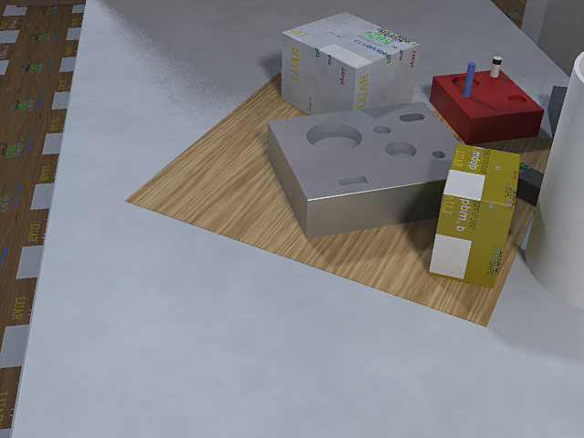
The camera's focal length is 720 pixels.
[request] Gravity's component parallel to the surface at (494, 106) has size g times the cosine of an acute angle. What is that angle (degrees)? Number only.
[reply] 90
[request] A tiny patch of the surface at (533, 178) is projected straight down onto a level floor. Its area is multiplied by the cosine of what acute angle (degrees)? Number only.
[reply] 2
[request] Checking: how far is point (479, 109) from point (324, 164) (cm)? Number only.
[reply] 18
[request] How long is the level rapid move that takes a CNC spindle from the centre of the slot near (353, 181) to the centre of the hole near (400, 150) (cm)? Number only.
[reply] 6
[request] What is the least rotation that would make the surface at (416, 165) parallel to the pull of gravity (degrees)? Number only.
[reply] 90
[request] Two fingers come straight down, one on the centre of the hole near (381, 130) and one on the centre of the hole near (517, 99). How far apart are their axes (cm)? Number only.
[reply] 15
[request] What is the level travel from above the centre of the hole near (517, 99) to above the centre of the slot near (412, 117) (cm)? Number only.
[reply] 12
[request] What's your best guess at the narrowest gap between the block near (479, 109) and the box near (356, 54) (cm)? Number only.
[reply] 3
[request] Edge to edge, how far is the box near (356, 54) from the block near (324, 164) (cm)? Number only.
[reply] 1
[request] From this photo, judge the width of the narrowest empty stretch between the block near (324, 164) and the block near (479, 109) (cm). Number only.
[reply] 4
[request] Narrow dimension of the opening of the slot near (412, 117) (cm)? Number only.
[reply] 1
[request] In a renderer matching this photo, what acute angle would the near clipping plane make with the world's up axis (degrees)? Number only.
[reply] 37
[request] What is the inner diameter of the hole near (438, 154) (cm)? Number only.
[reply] 1
